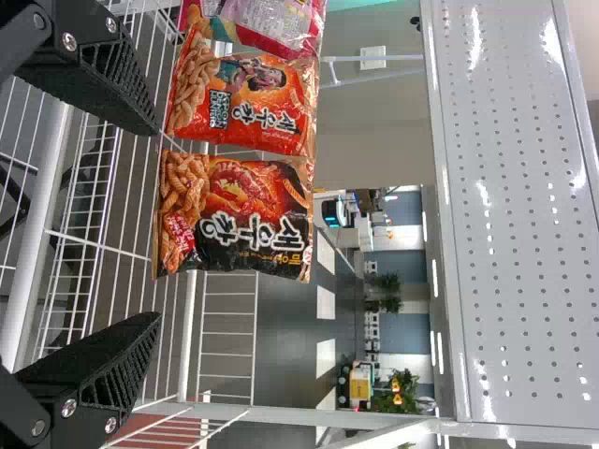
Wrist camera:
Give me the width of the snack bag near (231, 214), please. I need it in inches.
7.7 inches

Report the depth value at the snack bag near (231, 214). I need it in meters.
0.454 meters

